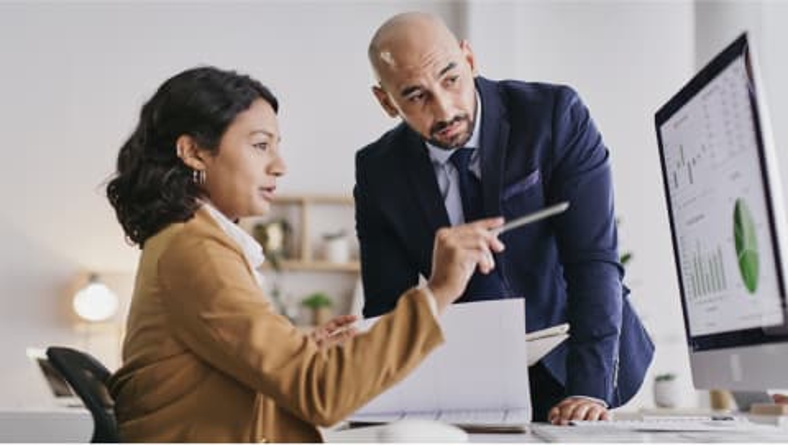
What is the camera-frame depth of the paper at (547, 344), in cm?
176.8
